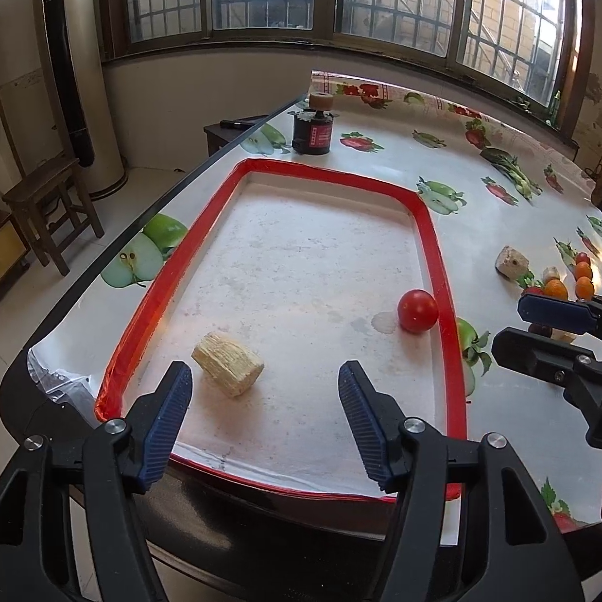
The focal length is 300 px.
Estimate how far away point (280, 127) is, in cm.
42.8
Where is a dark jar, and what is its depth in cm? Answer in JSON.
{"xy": [313, 130], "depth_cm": 37.5}
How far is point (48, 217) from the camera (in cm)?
161.3
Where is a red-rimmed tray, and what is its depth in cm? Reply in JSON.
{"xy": [434, 242], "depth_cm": 24.1}
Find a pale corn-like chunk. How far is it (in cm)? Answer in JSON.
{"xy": [229, 364], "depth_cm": 15.7}
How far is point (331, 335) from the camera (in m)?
0.204
